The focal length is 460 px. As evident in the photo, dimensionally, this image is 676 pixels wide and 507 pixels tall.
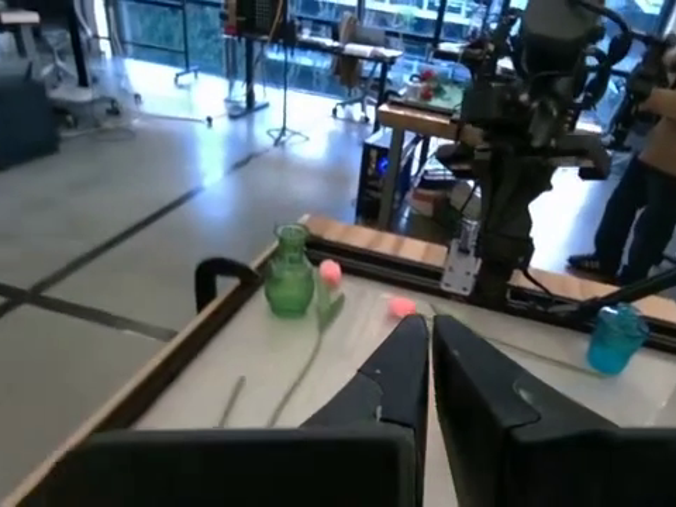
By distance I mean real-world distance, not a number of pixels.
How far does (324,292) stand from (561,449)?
689 millimetres

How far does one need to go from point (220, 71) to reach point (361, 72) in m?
1.656

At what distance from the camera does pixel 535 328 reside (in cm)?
70.8

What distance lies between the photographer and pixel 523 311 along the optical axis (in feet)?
2.396

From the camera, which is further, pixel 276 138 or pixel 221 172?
pixel 276 138

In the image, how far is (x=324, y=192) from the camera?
10.863 feet

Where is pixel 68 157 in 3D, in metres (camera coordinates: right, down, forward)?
(-1.882, -0.677, 3.406)

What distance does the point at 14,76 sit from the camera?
120.10 inches

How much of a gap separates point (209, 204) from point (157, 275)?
823 millimetres

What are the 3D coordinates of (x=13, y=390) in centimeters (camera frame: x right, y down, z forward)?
(-104.5, 44.6, 157.9)

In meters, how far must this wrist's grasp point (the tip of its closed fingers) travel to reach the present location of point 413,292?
0.677

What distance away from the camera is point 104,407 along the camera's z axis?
518 mm

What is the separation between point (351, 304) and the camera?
73.2 centimetres

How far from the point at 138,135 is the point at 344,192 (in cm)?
185.9

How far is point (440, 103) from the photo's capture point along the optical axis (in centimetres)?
209.9

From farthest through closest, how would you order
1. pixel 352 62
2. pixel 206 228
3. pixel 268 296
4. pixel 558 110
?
pixel 352 62, pixel 206 228, pixel 268 296, pixel 558 110

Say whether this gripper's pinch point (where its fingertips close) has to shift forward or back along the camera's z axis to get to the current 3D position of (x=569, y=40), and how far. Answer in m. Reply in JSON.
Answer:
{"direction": "forward", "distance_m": 0.277}

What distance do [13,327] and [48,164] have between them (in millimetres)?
1794

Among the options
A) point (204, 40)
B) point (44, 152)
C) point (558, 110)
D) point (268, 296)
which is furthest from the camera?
point (204, 40)

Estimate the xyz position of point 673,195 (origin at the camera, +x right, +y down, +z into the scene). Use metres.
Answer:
(1.387, -0.243, 1.738)

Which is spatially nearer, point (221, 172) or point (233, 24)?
point (221, 172)

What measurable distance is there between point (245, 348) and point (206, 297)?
0.163 meters

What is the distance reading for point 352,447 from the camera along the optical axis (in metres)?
0.035

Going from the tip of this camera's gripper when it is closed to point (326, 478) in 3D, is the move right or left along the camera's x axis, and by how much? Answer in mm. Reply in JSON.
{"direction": "left", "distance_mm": 23}

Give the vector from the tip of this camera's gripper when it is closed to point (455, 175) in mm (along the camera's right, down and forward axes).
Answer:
(118, -112, 421)

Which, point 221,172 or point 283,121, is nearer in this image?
point 221,172

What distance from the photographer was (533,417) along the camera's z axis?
5.8 centimetres
